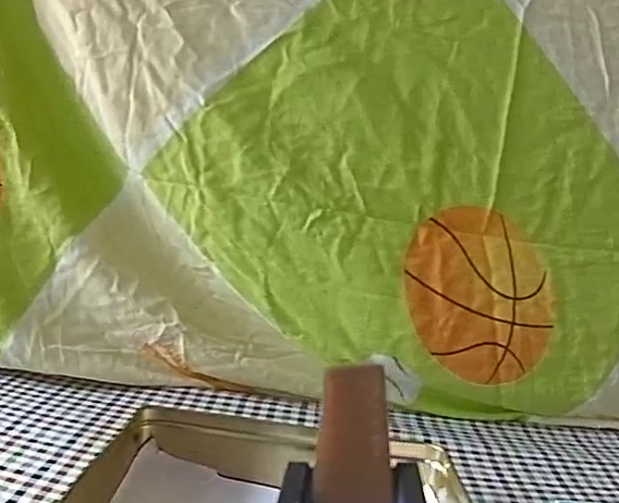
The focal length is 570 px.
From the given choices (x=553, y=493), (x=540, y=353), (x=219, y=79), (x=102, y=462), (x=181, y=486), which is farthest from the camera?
(x=540, y=353)

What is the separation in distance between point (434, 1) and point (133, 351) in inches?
16.46

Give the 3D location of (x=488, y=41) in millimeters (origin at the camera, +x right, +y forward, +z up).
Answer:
(156, 470, 195)

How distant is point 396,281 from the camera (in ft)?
1.584

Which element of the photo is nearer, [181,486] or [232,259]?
[181,486]

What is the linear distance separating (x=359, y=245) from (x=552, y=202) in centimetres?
18.5

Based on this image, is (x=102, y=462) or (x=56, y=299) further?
(x=56, y=299)

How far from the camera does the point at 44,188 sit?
0.468 m

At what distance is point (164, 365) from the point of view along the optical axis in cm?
50.7

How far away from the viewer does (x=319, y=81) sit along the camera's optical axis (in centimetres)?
46.3

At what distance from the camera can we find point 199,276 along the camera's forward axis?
496mm

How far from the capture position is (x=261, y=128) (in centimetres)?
46.5

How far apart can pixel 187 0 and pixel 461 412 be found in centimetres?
45.9

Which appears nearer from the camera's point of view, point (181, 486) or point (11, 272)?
point (181, 486)

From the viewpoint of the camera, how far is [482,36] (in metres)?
0.470

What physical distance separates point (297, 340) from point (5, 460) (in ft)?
0.901

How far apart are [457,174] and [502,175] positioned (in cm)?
4.2

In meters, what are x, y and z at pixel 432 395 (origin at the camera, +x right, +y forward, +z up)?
(0.117, 0.513, -0.135)

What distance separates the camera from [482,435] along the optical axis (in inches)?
19.34

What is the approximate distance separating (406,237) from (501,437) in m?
0.211

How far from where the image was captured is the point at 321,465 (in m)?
0.110

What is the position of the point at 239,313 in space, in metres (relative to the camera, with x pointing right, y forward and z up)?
(-0.063, 0.502, -0.055)

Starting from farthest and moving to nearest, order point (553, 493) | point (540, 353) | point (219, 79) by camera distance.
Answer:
point (540, 353), point (219, 79), point (553, 493)
